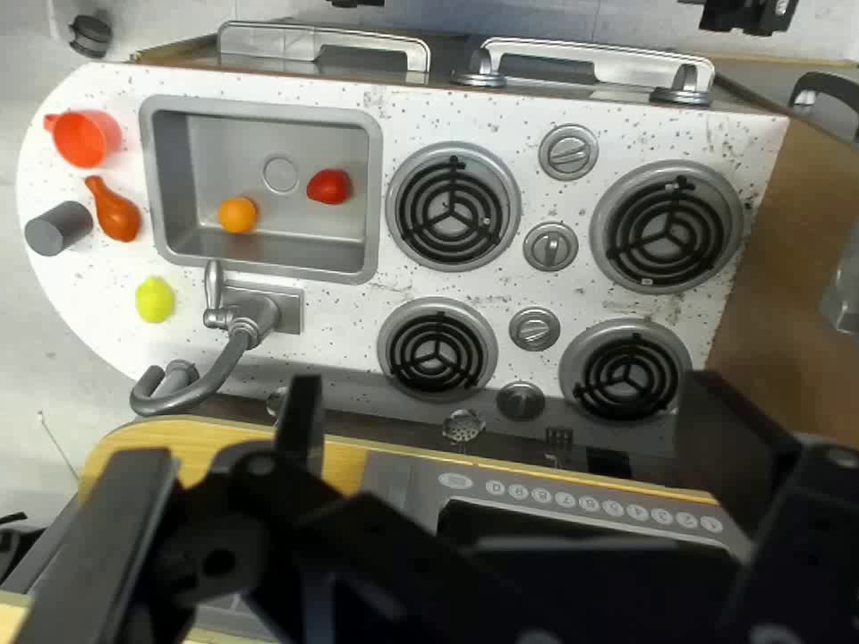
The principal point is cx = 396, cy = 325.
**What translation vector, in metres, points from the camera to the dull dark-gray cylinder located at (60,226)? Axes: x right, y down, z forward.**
(-0.342, -0.098, 0.678)

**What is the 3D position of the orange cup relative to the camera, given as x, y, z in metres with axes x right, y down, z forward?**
(-0.301, -0.187, 0.644)

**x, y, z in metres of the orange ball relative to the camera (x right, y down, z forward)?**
(-0.172, -0.122, 0.726)

